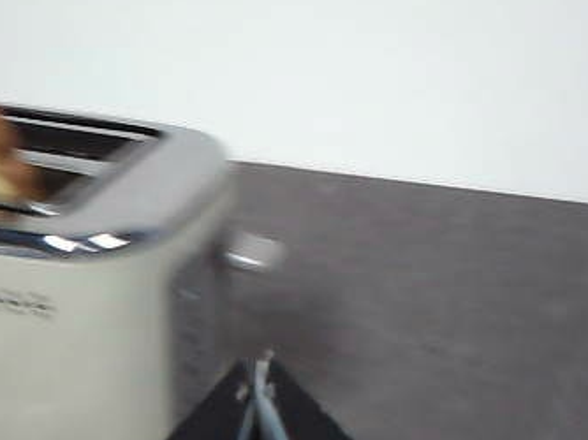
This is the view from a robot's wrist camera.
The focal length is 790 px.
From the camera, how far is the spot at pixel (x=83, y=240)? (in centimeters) around 34.6 centimeters
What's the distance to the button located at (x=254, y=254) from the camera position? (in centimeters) around 43.0 centimeters
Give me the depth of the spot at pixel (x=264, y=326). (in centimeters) around 60.5 centimeters
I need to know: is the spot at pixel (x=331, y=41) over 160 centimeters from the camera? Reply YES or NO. NO
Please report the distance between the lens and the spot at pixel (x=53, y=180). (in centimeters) around 39.7 centimeters
